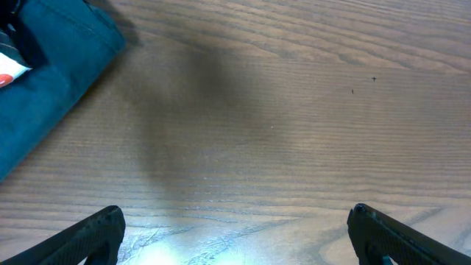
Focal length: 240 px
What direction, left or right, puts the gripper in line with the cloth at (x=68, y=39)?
Left
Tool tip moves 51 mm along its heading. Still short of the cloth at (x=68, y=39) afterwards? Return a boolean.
True
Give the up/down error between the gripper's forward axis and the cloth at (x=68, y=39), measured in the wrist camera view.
Up 58 mm
